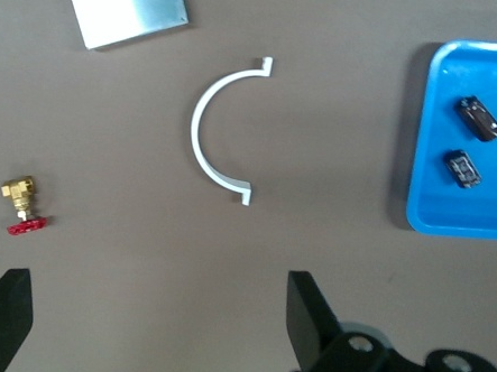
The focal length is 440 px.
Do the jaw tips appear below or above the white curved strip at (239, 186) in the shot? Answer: In the shot, the jaw tips are below the white curved strip at (239, 186).
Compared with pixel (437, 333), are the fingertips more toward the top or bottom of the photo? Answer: The fingertips are closer to the top edge than pixel (437, 333).
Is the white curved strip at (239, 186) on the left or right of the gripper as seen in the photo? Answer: Going by the photo, right.
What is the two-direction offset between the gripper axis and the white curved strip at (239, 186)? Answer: It's 3.2 inches to the right and 2.0 inches down in the gripper's frame.
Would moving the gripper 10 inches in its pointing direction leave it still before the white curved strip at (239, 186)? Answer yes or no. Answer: yes
